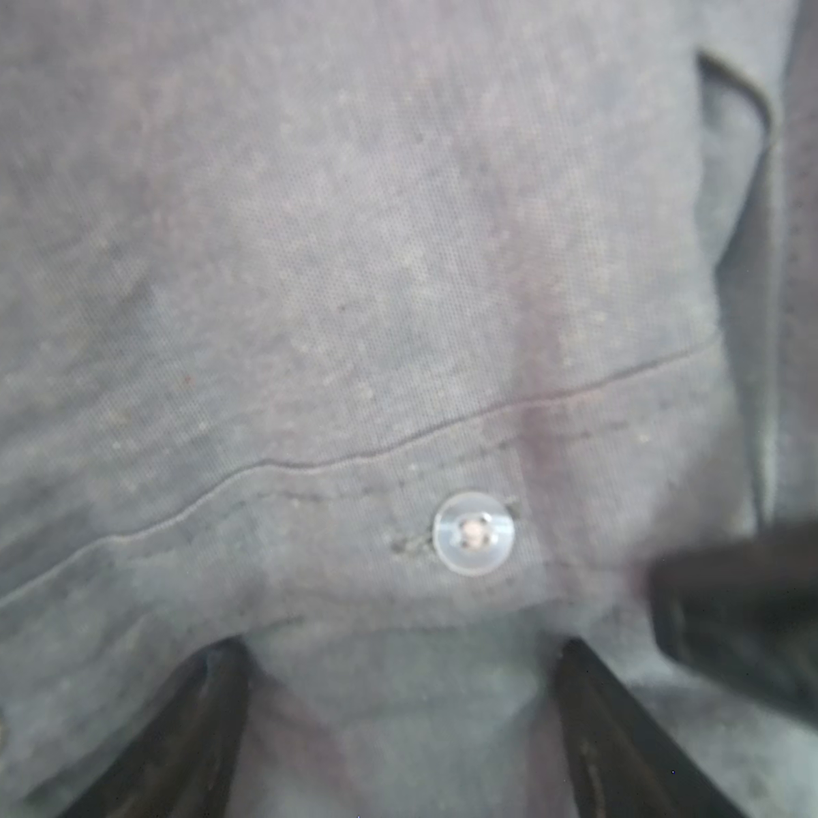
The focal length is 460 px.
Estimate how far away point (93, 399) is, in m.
0.072
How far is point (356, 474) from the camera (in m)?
0.076
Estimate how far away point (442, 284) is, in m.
0.071
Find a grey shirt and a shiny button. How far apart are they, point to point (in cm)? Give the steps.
Grey shirt: at (213, 279), depth ≈ 7.2 cm
Shiny button: at (472, 521), depth ≈ 7.7 cm
Gap in the image plane ≈ 5.5 cm
Depth gap = 7.7 - 7.2 = 0.5 cm
Total distance = √(gap in the image plane² + depth gap²) = √(5.5² + 0.5²) = 5.5 cm
